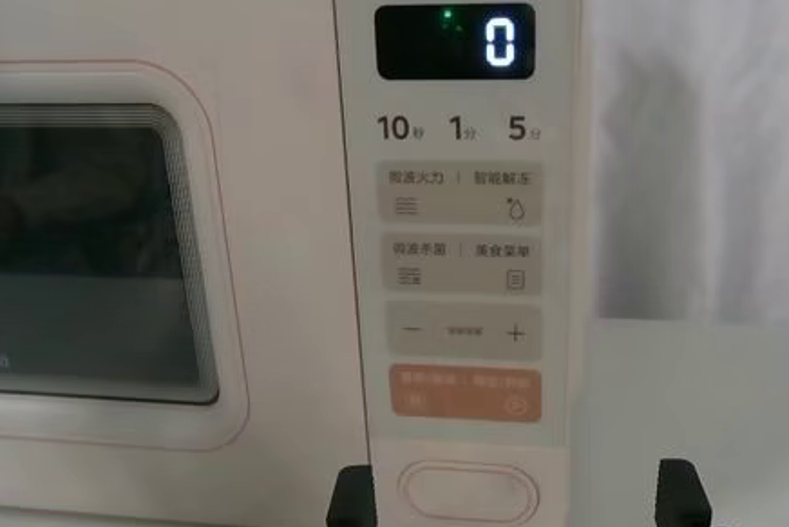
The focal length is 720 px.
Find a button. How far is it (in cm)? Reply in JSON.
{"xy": [469, 489], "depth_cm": 29.4}
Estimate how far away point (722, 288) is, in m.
0.63
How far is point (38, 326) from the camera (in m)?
0.30
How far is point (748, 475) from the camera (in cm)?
37.0
